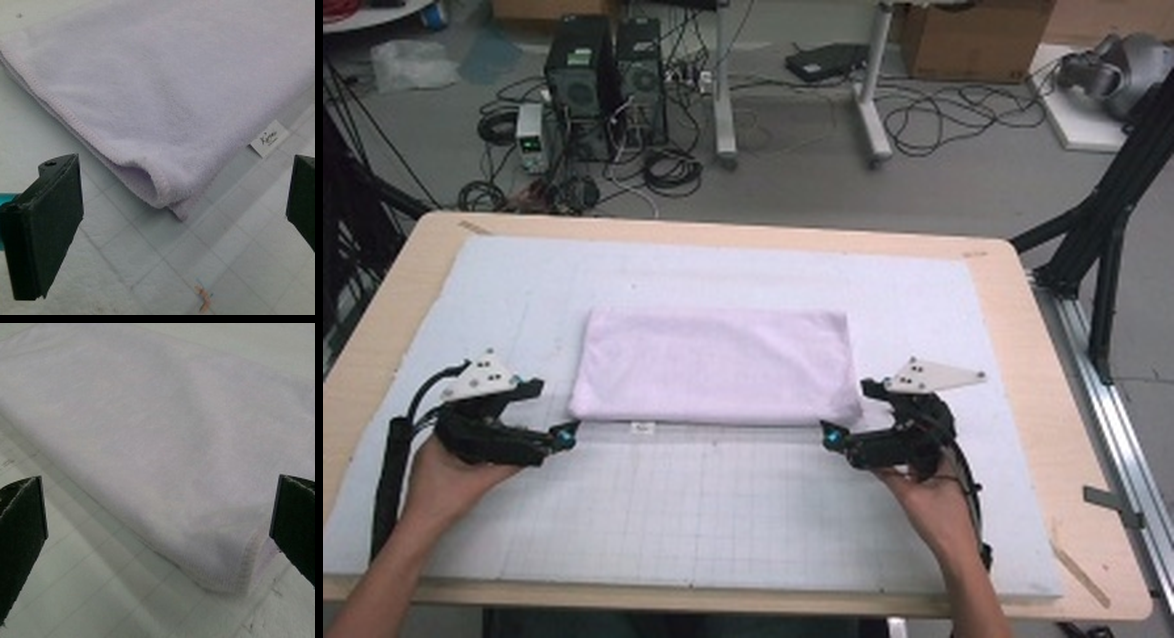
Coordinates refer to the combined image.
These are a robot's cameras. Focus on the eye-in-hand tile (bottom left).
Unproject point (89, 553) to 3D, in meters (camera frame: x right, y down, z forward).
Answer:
(-0.038, 0.041, 0.157)

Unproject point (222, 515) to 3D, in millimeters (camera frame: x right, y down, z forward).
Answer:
(35, 19, 162)

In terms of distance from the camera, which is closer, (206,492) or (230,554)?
(230,554)

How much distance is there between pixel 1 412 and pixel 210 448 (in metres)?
0.17

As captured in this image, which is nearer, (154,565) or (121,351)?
(154,565)

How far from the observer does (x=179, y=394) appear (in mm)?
243

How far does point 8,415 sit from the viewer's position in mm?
223

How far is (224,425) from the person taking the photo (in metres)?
0.22

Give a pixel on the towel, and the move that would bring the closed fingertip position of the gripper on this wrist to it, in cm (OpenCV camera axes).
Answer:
(166, 435), offset (0.9, -4.2, 10.0)

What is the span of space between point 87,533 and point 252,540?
0.09 meters

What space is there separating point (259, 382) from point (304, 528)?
0.606ft

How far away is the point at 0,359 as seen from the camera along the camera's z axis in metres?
0.28

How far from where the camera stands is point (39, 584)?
146 mm

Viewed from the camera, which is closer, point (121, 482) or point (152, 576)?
point (152, 576)

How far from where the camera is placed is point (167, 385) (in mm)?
252

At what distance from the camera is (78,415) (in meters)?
0.23

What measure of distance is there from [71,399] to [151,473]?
11.2 centimetres

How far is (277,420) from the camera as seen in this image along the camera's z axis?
21.9 centimetres
